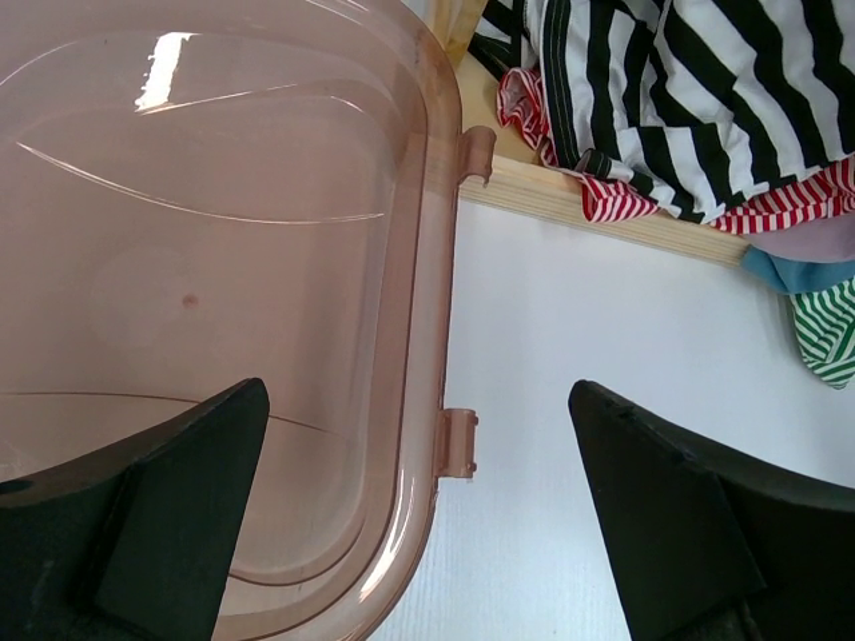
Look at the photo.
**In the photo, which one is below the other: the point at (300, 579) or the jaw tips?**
In the photo, the point at (300, 579) is below the jaw tips.

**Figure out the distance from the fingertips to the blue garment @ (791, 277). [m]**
roughly 0.446 m

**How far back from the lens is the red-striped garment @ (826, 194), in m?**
Approximately 0.409 m.

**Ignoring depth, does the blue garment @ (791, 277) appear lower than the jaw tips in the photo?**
No.

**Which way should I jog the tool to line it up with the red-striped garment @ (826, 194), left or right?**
That's right.

